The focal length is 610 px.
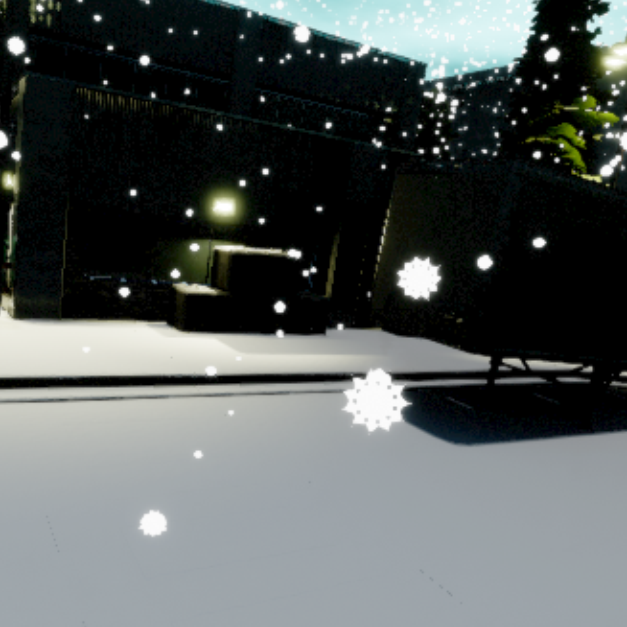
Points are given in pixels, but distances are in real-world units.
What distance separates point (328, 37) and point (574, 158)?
10218mm

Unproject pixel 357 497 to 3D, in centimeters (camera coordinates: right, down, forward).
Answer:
(47, 212, 706)

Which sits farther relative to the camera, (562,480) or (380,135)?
(380,135)

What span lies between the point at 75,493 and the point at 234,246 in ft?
29.7

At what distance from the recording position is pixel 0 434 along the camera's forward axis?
7189 millimetres

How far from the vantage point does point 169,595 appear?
15.4 ft

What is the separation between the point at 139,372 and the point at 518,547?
6083mm

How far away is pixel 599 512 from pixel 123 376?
22.6ft

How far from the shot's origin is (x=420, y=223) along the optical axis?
412 inches

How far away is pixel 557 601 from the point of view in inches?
220

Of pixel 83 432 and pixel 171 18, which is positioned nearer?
pixel 83 432

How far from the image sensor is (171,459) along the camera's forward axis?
727cm

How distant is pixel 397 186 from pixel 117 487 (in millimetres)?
7152

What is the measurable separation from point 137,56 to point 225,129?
8518 millimetres

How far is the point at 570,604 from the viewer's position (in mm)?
5552

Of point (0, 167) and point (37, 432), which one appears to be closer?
point (37, 432)

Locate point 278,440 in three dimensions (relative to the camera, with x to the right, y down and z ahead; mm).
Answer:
(-526, 1777, 8522)

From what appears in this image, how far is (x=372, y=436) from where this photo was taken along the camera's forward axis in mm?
9313

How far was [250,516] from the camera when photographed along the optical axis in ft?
20.2

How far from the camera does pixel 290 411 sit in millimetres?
9911

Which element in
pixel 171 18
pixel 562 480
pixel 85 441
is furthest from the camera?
pixel 171 18

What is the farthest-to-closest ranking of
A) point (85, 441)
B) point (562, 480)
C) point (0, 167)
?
1. point (0, 167)
2. point (562, 480)
3. point (85, 441)

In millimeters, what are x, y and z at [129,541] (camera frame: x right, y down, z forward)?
(-1675, 2054, 5323)
